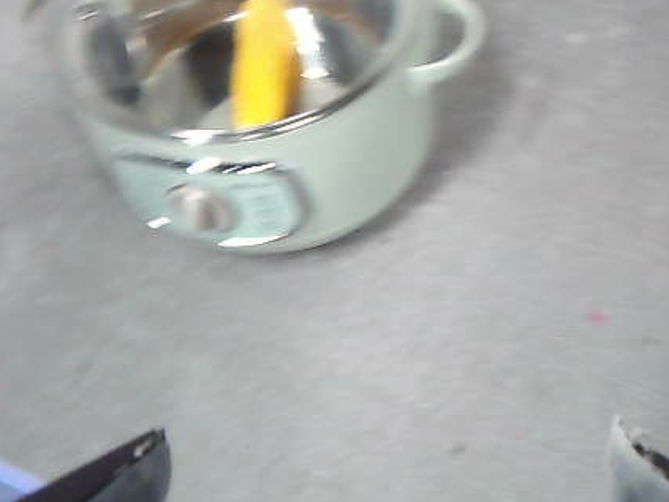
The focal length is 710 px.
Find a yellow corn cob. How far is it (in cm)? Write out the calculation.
Pixel: (268, 68)
Endpoints: (234, 60), (298, 60)
Size in pixels = 298 - 234 = 64 px
Actual size ≈ 4.6 cm
Depth = focal length * actual size / size in pixels = 710 * 4.6 / 64 = 51.0 cm
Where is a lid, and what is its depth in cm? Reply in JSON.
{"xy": [201, 37], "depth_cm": 51.2}
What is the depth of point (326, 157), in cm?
41.5
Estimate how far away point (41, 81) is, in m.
0.604
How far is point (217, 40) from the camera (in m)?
0.515
